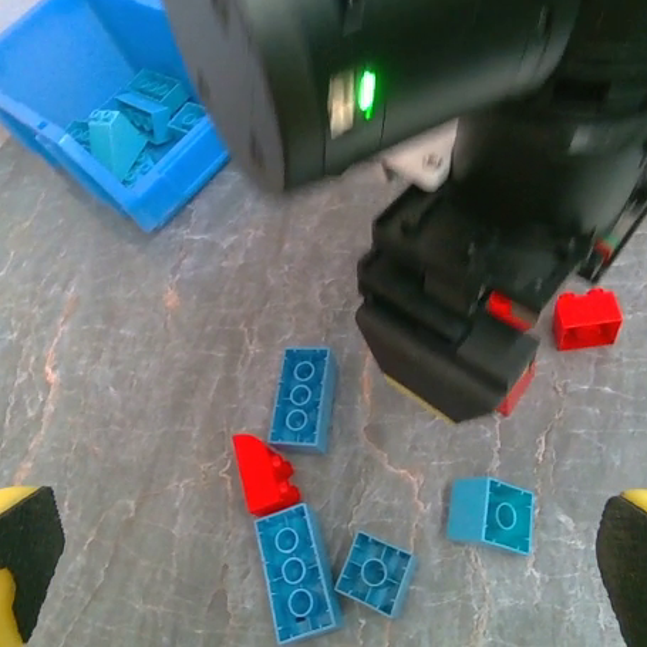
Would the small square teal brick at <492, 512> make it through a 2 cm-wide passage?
No.
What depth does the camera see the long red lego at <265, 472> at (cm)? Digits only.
31.9
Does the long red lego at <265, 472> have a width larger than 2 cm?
Yes.
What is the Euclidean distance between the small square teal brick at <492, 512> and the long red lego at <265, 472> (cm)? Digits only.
12.5
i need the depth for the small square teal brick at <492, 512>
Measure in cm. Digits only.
28.2
